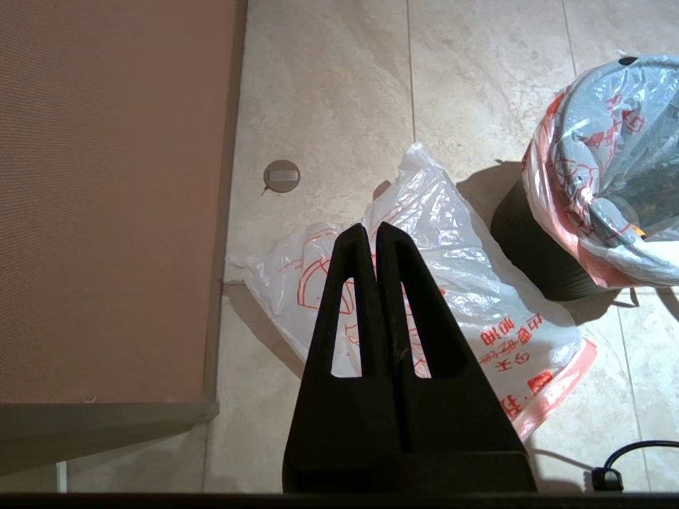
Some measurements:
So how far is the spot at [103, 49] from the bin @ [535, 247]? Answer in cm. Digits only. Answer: 49.1
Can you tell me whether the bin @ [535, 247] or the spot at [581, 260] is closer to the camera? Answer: spot at [581, 260]
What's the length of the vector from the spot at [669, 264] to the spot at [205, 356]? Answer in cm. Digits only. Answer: 50.7
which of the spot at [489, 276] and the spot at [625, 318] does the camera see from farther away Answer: spot at [625, 318]
